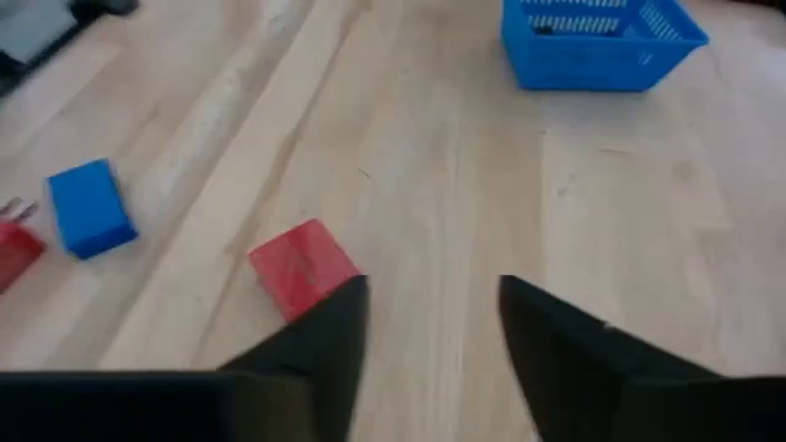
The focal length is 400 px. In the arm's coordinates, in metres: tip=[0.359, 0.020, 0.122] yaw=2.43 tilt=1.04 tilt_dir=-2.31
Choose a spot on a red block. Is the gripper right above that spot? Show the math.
Red block: at (301, 263)
Spot straight below the gripper: (402, 411)
Error right in the picture ≈ -0.057 m
Error up in the picture ≈ 0.066 m
Picture right, in the arm's axes = (cos(yaw), sin(yaw)) = (cos(2.43), sin(2.43)) = (-0.757, 0.653)
Picture up, in the arm's axes = (-sin(yaw), cos(yaw)) = (-0.653, -0.757)
Move = error right × picture right + error up × picture up = -0.057 × (-0.757, 0.653) + 0.066 × (-0.653, -0.757) = (0.000, -0.087) m
Target = tip + move = (0.359, 0.020) + (0.000, -0.087) = (0.359, -0.067) m
Distance to move = √(0.000² + (-0.087)²) = 0.087 m
Lined up (within 0.02 m)? 0.087 ≥ 0.02, so no
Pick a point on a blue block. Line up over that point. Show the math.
Blue block: at (93, 221)
Spot straight below the gripper: (402, 411)
Error right in the picture ≈ -0.185 m
Error up in the picture ≈ 0.094 m
Picture right, in the arm's axes = (cos(yaw), sin(yaw)) = (cos(2.43), sin(2.43)) = (-0.757, 0.653)
Picture up, in the arm's axes = (-sin(yaw), cos(yaw)) = (-0.653, -0.757)
Move = error right × picture right + error up × picture up = -0.185 × (-0.757, 0.653) + 0.094 × (-0.653, -0.757) = (0.079, -0.192) m
Target = tip + move = (0.359, 0.020) + (0.079, -0.192) = (0.438, -0.172) m
Distance to move = √(0.079² + (-0.192)²) = 0.208 m
Lined up already (within 0.02 m)? 0.208 ≥ 0.02, so no
